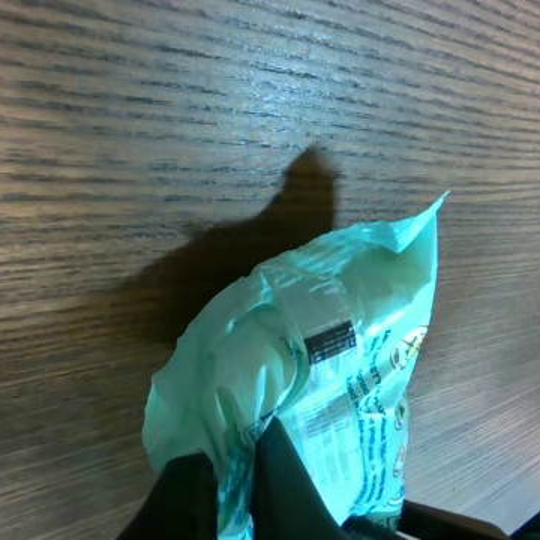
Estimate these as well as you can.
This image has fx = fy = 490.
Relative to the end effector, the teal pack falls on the right.
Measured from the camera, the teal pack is 8.7 cm away.
